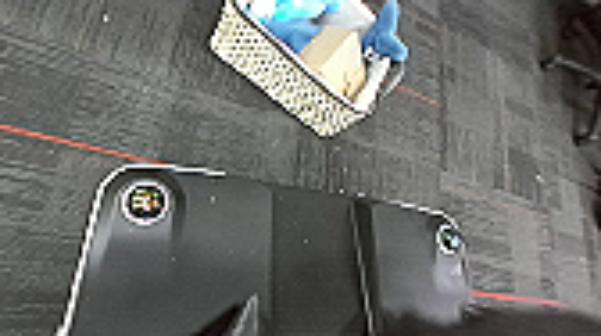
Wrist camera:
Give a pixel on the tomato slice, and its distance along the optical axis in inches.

Tomato slice not visible

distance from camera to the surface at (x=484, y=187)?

46.2 inches

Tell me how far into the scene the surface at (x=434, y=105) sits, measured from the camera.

44.9 inches

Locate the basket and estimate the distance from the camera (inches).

(x=287, y=73), 28.6 inches

